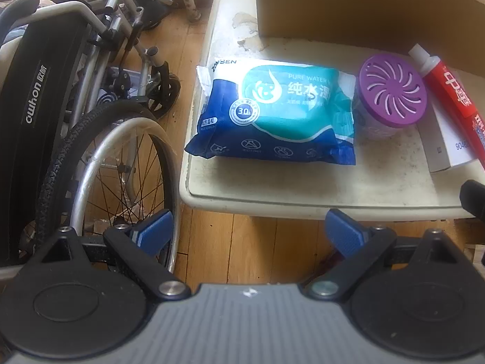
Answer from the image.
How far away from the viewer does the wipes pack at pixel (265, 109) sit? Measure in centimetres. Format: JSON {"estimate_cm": 18.2}
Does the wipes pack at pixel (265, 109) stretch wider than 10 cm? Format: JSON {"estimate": false}
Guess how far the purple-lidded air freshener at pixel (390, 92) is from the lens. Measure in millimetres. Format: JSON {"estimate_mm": 193}
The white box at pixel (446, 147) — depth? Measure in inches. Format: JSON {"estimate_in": 7.5}
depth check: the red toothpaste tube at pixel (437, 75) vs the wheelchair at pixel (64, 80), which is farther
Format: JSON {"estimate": "wheelchair"}
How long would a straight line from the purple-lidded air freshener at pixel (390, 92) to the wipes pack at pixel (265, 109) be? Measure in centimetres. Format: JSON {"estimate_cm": 11.2}
